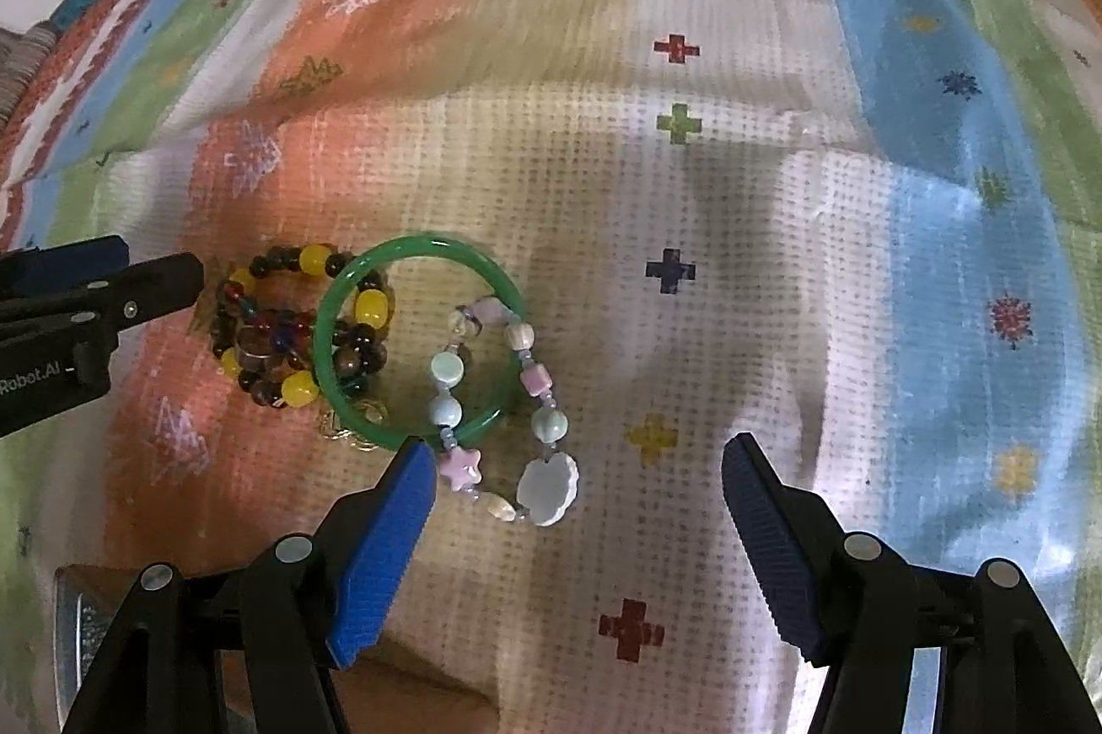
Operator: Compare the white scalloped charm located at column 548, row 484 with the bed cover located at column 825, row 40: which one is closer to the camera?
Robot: the white scalloped charm
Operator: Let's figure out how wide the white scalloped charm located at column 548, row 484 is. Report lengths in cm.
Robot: around 1.7 cm
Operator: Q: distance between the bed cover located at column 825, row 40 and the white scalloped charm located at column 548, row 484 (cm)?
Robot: around 22.8 cm
